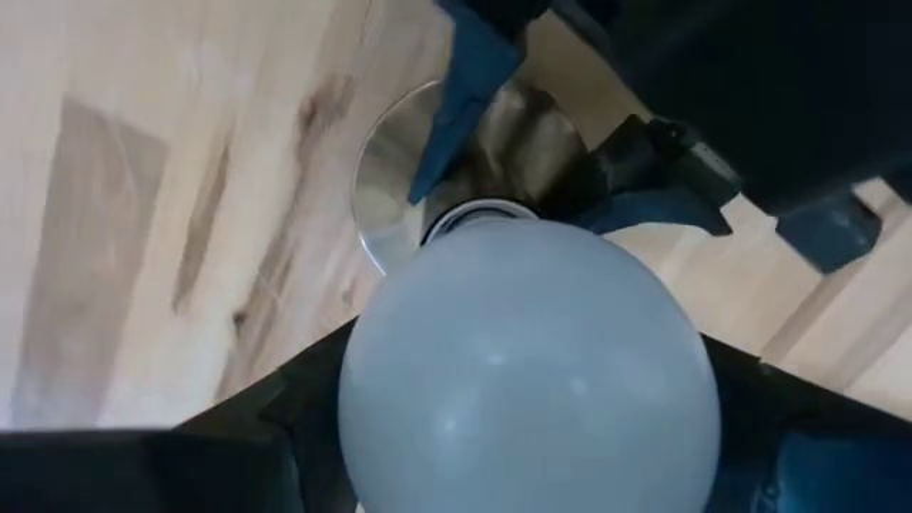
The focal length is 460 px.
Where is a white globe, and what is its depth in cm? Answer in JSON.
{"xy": [530, 401], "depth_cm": 6.1}
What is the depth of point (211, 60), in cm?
18.3
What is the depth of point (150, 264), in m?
0.215
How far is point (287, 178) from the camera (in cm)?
20.2
